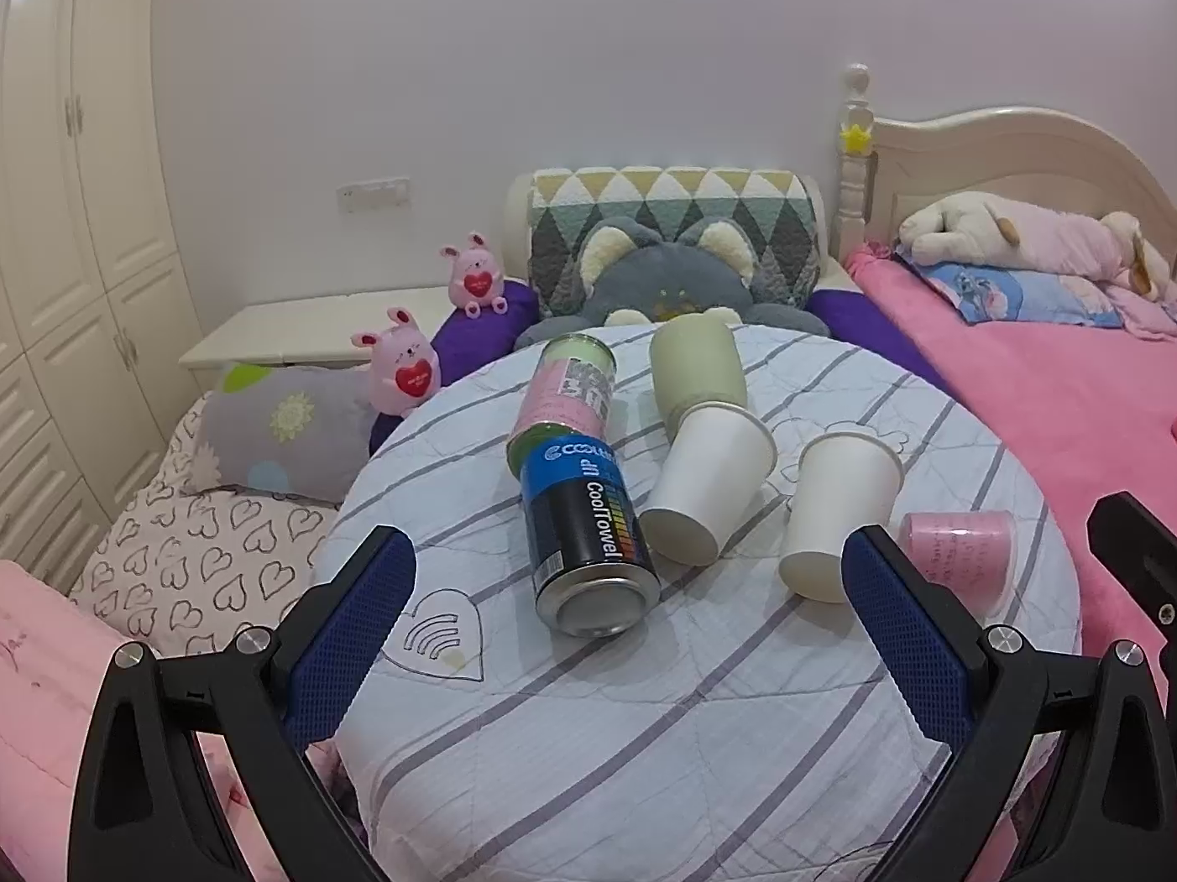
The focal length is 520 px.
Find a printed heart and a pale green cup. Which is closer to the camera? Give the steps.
Printed heart: pixel (437, 641), depth ≈ 24.7 cm
Pale green cup: pixel (694, 357), depth ≈ 40.0 cm
Comparison: 24.7 < 40.0
Closer to the camera: printed heart
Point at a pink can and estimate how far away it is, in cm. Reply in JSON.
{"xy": [965, 554], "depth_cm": 22.4}
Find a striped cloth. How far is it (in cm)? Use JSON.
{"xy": [727, 759], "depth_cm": 19.0}
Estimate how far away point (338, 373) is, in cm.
103.1
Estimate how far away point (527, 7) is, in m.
1.013
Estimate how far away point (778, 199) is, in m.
1.110
